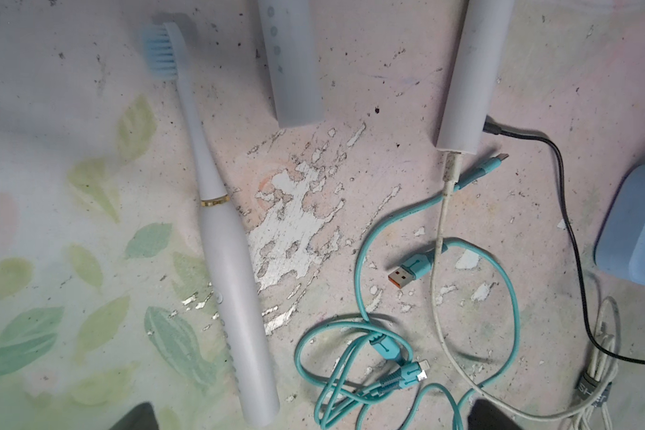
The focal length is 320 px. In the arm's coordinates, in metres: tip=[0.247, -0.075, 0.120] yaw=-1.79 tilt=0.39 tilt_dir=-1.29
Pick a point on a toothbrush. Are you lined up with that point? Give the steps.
Toothbrush: at (226, 249)
Where the gripper would land: (256, 276)
Gap right in the picture: about -0.016 m
Gap up in the picture: about 0.018 m
Picture right, in the arm's axes = (cos(yaw), sin(yaw)) = (cos(-1.79), sin(-1.79)) = (-0.217, -0.976)
Picture up, in the arm's axes = (-sin(yaw), cos(yaw)) = (0.976, -0.217)
Move = gap right * picture right + gap up * picture up = -0.016 * (-0.217, -0.976) + 0.018 * (0.976, -0.217) = (0.021, 0.012) m
Goal = tip + move = (0.247, -0.075) + (0.021, 0.012) = (0.268, -0.063) m
Length of the move = sqrt(0.021^2 + 0.012^2) = 0.024 m
Lined up (within 0.02 m)? 0.024 >= 0.02, so no
